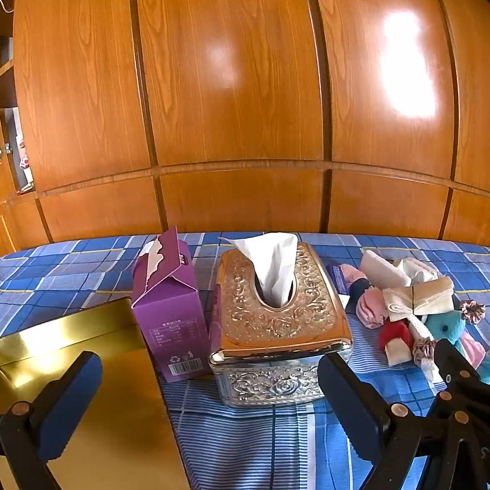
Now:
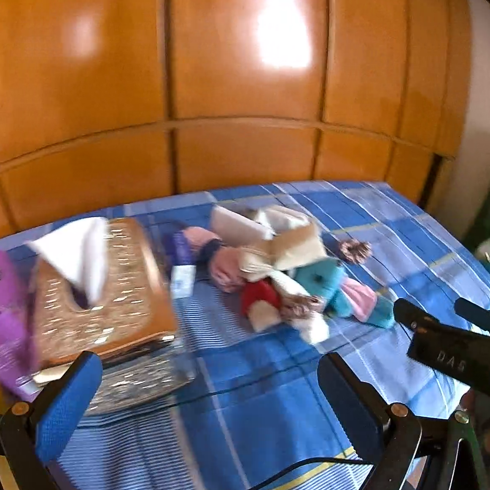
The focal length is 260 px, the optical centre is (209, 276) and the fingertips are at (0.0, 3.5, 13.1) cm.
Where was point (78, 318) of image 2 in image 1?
[269, 313]
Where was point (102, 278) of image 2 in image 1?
[291, 286]
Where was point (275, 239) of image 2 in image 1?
[415, 287]
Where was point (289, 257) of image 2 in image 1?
[426, 304]
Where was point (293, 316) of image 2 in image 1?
[421, 356]
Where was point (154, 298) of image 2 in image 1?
[335, 311]
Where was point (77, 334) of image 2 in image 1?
[268, 326]
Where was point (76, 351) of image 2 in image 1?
[264, 340]
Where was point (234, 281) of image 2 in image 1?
[376, 318]
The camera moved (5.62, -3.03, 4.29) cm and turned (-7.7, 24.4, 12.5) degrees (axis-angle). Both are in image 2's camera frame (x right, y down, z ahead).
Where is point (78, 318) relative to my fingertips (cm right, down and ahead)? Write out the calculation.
Same point in image 1: (269, 313)
Lens distortion: too large to triangulate
Depth by eye: about 17.4 cm
Right of the camera: about -9.7 cm
Down from the camera: about 3.1 cm
Offset = (right, down, depth) - fingertips = (-9.7, 3.1, 17.4) - (0.0, 3.5, 13.1) = (-9.7, -0.4, 4.3) cm
Is that point where the fingertips would close? no
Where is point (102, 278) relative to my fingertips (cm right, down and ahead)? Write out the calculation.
Same point in image 1: (291, 286)
Lens distortion: too large to triangulate
Depth by eye: about 19.4 cm
Right of the camera: about -8.4 cm
Down from the camera: about 0.2 cm
Offset = (right, down, depth) - fingertips = (-8.4, 0.2, 19.4) - (0.0, 3.5, 13.1) = (-8.4, -3.3, 6.3) cm
Is that point where the fingertips would close? no
